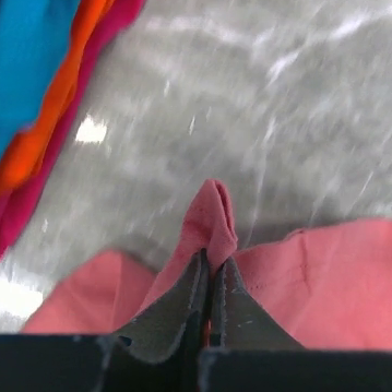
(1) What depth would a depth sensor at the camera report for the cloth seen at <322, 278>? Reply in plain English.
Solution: 9.0 inches, roughly.
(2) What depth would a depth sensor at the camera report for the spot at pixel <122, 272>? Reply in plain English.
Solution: 8.1 inches, roughly.
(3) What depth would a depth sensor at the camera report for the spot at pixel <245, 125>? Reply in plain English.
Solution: 8.5 inches, roughly.
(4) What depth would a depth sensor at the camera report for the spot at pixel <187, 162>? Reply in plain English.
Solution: 8.3 inches, roughly.
